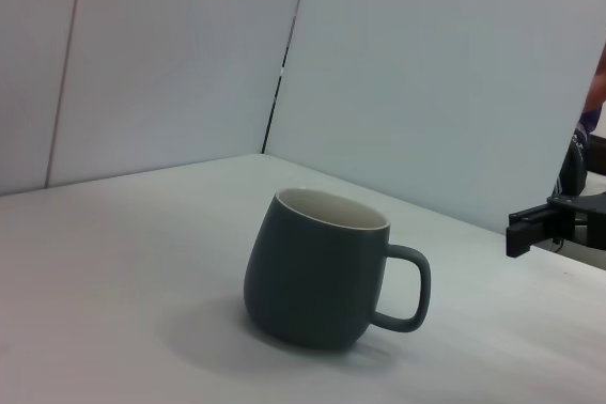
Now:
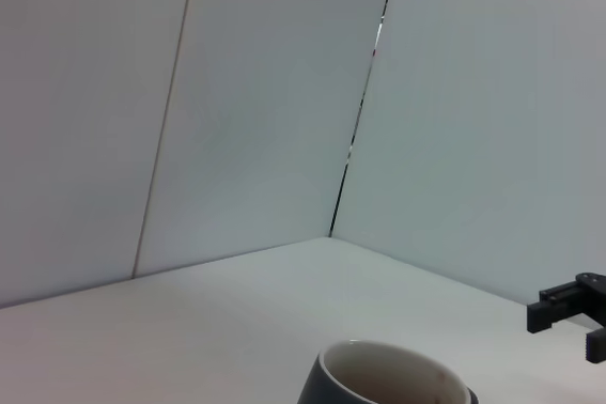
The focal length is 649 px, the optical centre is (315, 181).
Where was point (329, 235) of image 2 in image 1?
[262, 152]
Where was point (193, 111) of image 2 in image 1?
[109, 7]
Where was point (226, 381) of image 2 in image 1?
[143, 286]
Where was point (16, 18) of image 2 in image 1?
out of view
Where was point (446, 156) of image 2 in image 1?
[382, 72]
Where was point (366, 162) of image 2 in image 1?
[301, 78]
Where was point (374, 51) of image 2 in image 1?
out of view
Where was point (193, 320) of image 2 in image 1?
[112, 228]
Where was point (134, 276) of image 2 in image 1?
[47, 185]
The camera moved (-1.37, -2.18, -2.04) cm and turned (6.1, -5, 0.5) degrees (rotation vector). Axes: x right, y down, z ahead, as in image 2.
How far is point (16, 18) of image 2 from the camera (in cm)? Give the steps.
Same point in image 1: out of view, so can't triangulate
Estimated depth ~ 44.5 cm
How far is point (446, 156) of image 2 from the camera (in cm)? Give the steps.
Same point in image 1: (382, 72)
Lens distortion: small
With the camera's turn undone = (382, 72) rotated by (-6.1, 5, -0.5) degrees = (438, 140)
Shift in y = 140 - 156 = -16 px
Pixels from centre = 140 - 181 = -41 px
Depth = (focal length * move down - pixels from centre * move ahead) / shift = (649 * (-2.18) - (-41) * (-2.04)) / (-16) = (-1414.82 - 83.64) / (-16) = -1498.46 / (-16) = 93.7 cm
